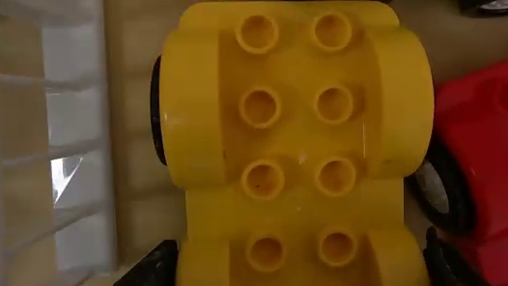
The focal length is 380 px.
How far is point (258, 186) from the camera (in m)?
0.075
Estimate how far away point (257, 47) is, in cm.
7.3
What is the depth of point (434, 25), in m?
0.111
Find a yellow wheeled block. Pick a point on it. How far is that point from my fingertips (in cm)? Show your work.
Where the fingertips would meet: at (290, 264), depth: about 9.5 cm
Yellow wheeled block: at (296, 104), depth: about 7.5 cm
Ahead = object depth - fingertip depth = 7.5 - 9.5 = -2.0 cm
Right of the fingertips: about 0.1 cm
Down from the fingertips: about -3.9 cm
Distance = sqrt(ahead^2 + right^2 + down^2) = sqrt((-2.0)^2 + 0.1^2 + (-3.9)^2) = 4.4 cm
